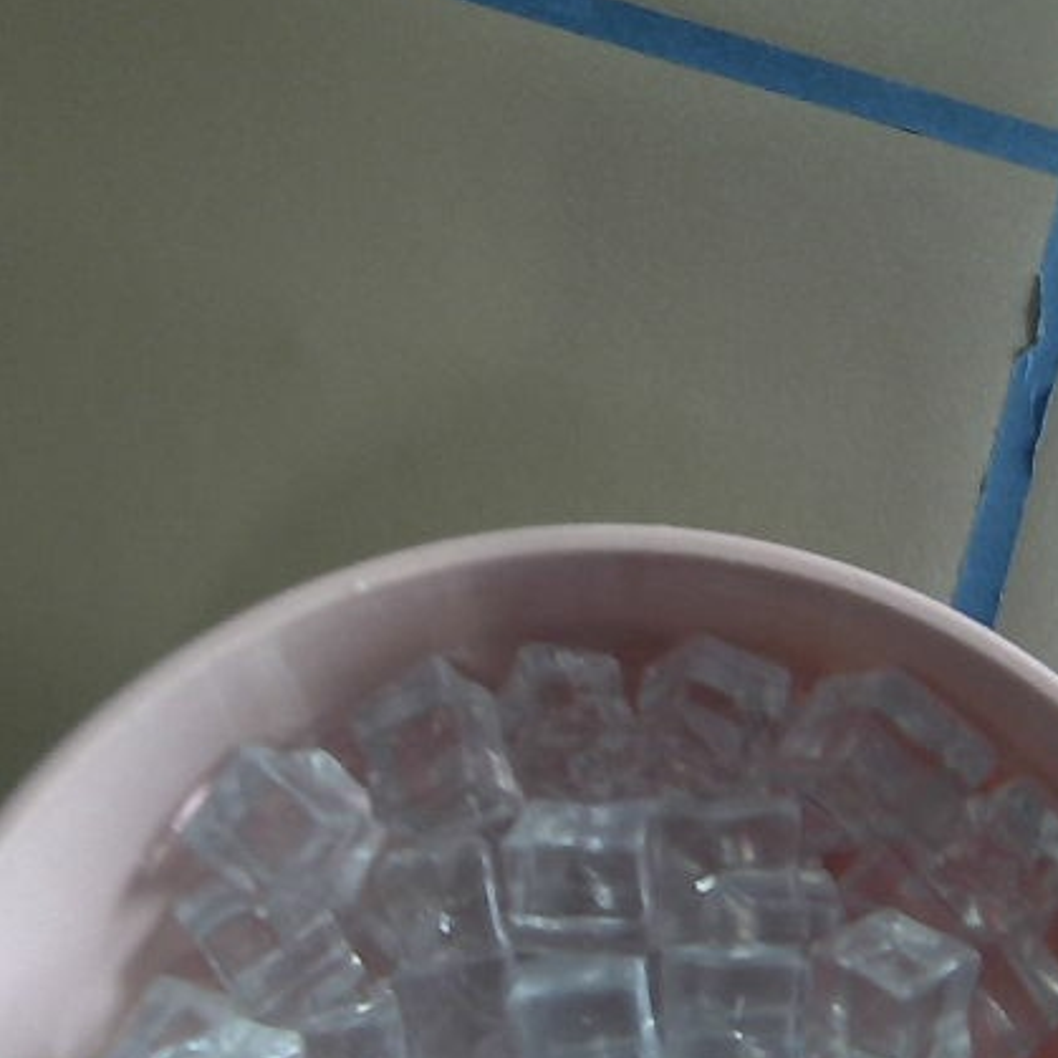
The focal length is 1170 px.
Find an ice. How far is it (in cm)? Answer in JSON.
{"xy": [579, 1008], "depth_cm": 18.9}
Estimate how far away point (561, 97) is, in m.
0.257
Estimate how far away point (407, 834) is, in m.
0.197
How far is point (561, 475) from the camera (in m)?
0.253
